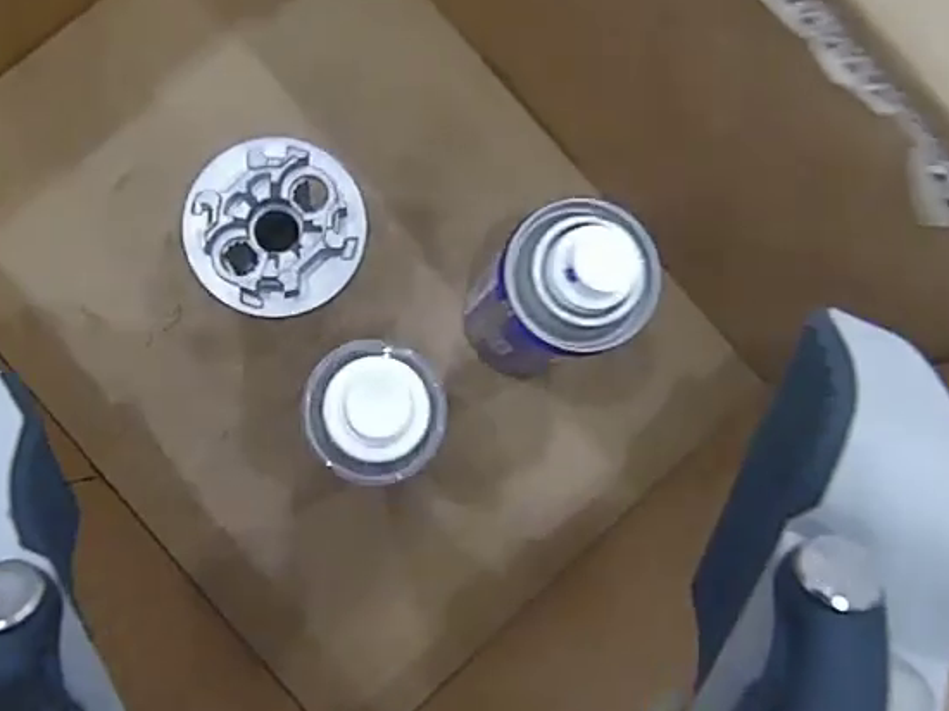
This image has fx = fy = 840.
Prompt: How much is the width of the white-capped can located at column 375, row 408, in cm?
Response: About 3.9 centimetres.

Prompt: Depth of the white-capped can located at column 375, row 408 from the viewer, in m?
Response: About 0.226 metres.

